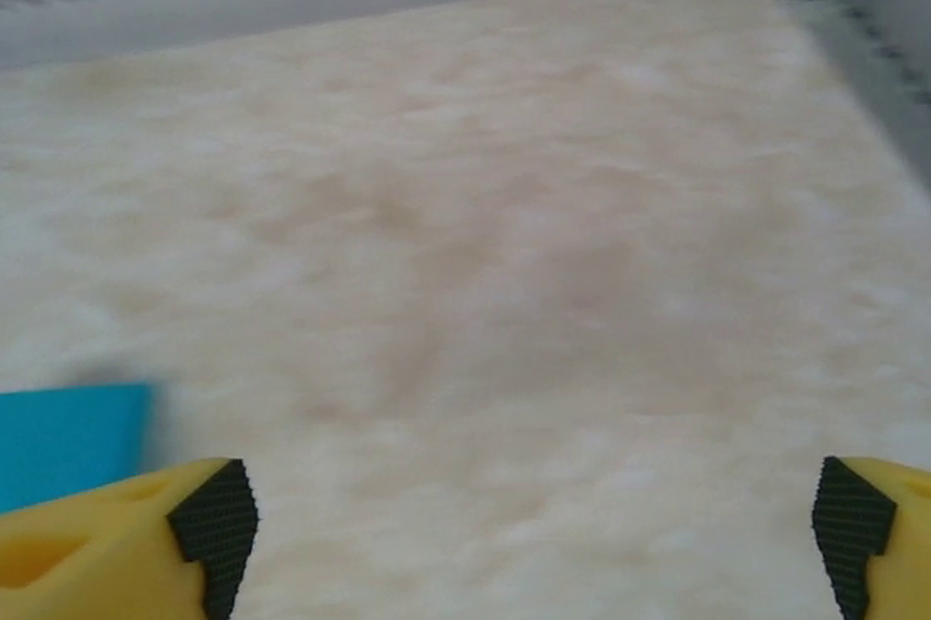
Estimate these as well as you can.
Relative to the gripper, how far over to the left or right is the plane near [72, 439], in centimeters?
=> 21.6 cm left
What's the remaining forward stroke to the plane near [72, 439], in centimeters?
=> about 16.6 cm
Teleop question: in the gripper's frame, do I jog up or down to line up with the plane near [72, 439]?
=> down
